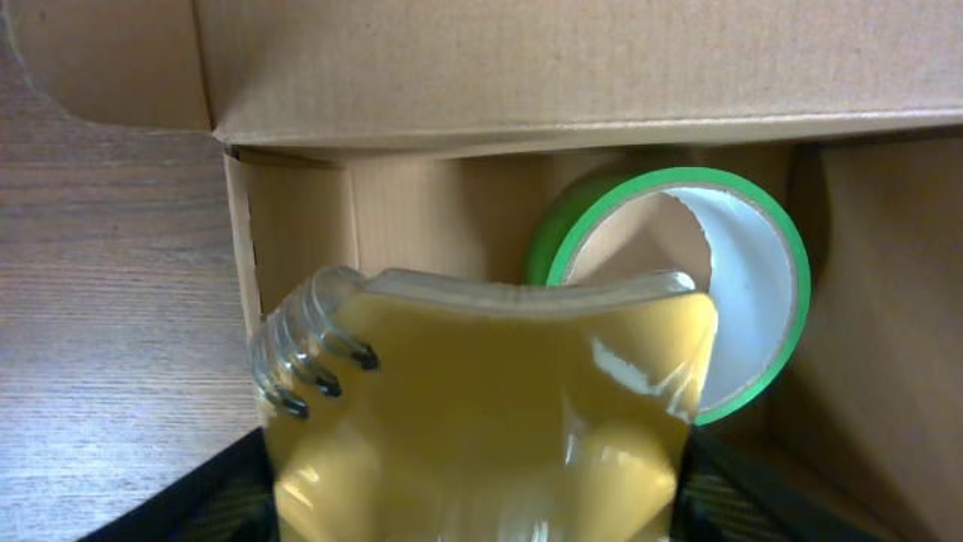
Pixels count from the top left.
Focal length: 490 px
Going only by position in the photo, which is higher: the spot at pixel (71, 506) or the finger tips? the finger tips
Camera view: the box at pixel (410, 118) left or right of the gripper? left
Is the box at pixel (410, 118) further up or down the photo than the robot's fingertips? up
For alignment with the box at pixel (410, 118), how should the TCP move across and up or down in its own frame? left 1.3 centimeters, then up 5.7 centimeters
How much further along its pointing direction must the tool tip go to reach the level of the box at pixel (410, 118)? 2.7 centimeters
